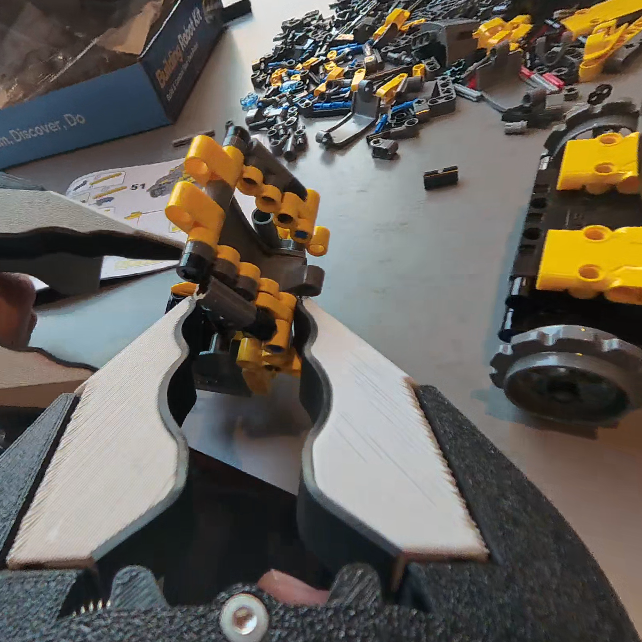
### From where this photo was taken, how far away is point 528,475? Measure in millimetres.
146 millimeters

### what is distance between point 111,316 and point 528,475
Measure in millimetres.
218 millimeters

### Okay, how far behind point 275,325 does point 180,153 sit? Measure in millimetres.
230 millimeters

### Give me the depth of point 489,350. Measure in millimetres.
177 millimeters

### what is distance of point 331,180 to the camera
Measure in millimetres.
272 millimeters

